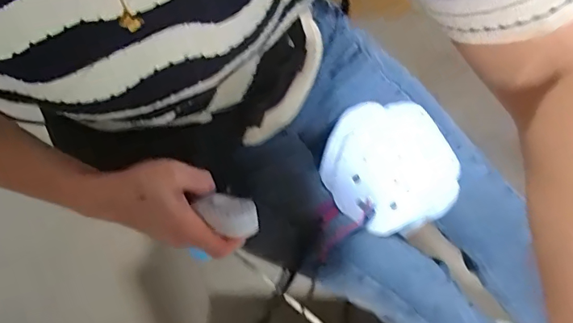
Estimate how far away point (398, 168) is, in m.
0.555
